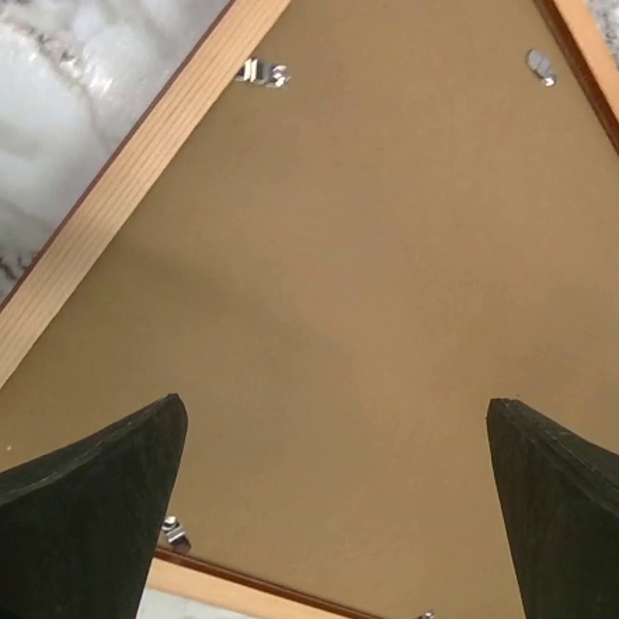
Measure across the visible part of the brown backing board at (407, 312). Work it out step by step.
True size ≈ 30.2 cm
Opposite edges: (223, 565), (576, 83)
Apparent size = √((576 - 223)² + (565 - 83)²) = 597 px
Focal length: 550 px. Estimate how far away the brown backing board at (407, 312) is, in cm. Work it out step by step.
Depth = focal length · true size / apparent size = 550 · 30.2 / 597 = 27.8 cm
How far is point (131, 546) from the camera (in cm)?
11.3
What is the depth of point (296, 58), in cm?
20.9
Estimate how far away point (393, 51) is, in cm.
22.7
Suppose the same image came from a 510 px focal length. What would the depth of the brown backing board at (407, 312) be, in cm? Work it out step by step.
Depth = focal length · true size / apparent size = 510 · 30.2 / 597 = 25.8 cm
